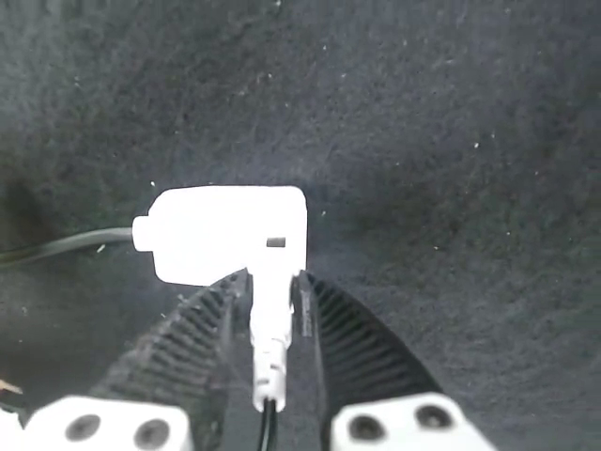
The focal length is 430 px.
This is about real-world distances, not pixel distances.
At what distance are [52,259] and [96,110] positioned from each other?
0.063m

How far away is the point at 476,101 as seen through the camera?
117mm

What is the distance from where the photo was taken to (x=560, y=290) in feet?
0.492

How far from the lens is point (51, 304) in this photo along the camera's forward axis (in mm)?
167

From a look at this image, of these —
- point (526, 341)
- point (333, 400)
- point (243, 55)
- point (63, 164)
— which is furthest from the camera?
point (526, 341)

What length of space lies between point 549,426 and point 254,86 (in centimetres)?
19.2

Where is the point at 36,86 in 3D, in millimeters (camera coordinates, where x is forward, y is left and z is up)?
(122, 74, 38)

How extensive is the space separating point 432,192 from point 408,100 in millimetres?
31

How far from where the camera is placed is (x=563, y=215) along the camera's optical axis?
0.440 ft

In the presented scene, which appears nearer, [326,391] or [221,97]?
[326,391]

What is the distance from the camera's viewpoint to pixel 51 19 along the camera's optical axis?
0.368 feet

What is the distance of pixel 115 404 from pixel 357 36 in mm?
100

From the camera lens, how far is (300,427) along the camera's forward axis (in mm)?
206

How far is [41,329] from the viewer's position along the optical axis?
0.175 metres

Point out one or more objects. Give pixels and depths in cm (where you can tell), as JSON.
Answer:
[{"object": "slim white plug", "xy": [270, 331], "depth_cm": 12.3}, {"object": "white socket block", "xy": [226, 236]}]

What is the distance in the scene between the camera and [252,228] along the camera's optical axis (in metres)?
0.132

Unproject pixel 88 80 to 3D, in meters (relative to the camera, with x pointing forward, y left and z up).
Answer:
(0.120, 0.058, 0.039)

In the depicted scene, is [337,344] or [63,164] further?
[63,164]
